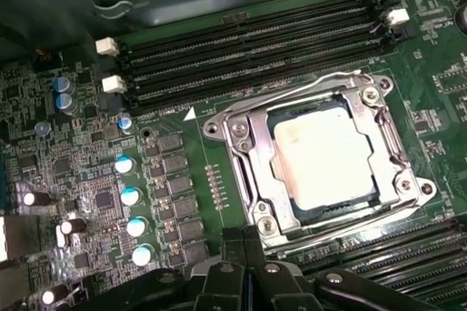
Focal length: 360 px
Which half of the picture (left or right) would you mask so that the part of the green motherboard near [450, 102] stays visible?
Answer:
Left.
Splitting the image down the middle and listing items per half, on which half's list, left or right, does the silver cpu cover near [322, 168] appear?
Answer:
Right.
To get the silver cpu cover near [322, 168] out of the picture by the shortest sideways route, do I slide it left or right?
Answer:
Right.
